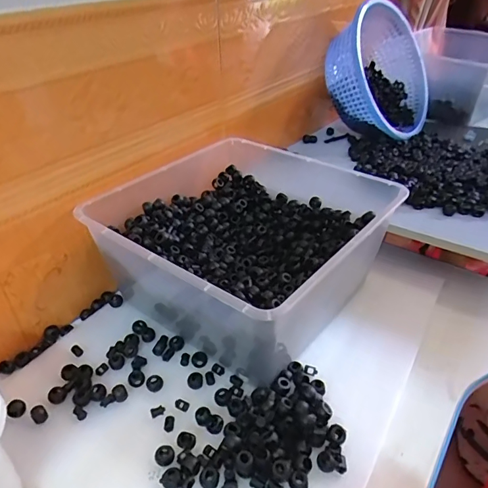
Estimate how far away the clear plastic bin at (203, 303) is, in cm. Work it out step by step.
Opposite edges: (79, 204), (302, 353)
Real size: about 34.5 cm
Apparent size = sqrt((302 - 79)^2 + (353 - 204)^2) = 268 px
Focal length: about 430 px
Depth = focal length * real size / apparent size = 430 * 34.5 / 268 = 55.4 cm
